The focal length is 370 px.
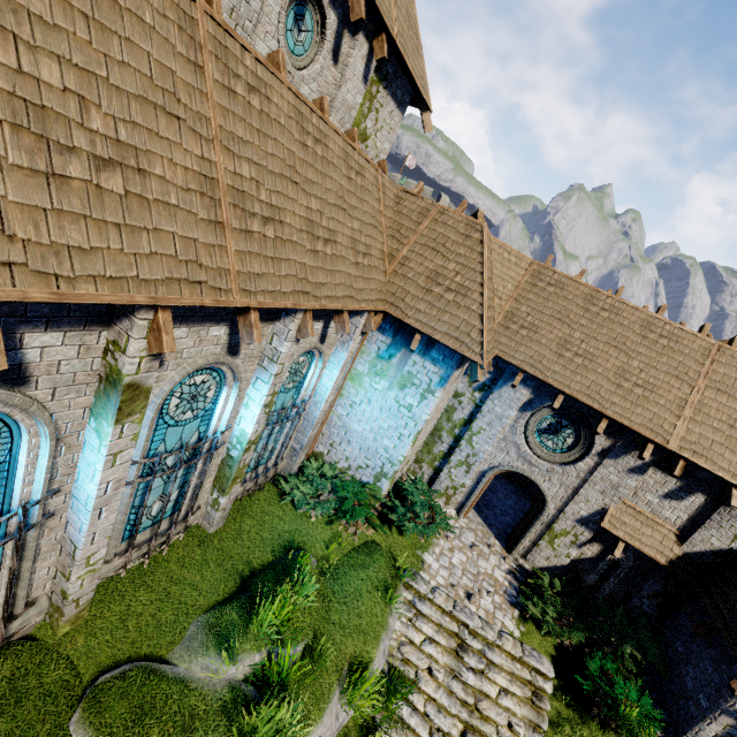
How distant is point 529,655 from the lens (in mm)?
9930

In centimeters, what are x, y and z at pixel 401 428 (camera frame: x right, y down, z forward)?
(96, 177, 1080)

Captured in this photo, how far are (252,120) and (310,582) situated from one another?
855cm

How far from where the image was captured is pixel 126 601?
662 centimetres

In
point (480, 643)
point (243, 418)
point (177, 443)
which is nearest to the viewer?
point (177, 443)

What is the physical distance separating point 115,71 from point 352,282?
17.3ft

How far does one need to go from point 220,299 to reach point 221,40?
356cm

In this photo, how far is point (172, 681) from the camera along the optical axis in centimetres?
584

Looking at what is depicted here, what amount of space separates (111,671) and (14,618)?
1634 millimetres

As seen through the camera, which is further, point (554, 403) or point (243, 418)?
point (554, 403)

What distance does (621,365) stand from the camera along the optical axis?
36.8 ft

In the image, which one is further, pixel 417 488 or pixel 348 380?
pixel 417 488

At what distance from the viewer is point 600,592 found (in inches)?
467

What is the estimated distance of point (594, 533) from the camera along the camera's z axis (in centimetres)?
1182

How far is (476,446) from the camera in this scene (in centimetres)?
1280

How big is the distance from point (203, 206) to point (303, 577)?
7503mm

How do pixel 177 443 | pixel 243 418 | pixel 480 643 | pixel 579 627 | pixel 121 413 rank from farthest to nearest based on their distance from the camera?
pixel 579 627 > pixel 480 643 > pixel 243 418 > pixel 177 443 > pixel 121 413

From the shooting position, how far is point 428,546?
11742mm

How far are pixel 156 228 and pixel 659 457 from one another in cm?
1350

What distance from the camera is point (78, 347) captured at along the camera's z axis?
4.11m

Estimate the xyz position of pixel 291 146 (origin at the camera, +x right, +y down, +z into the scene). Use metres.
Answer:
(-1.32, -3.83, 6.37)

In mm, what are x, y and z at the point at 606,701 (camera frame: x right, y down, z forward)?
(5944, 8333, 9211)

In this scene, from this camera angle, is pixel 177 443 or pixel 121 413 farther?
pixel 177 443
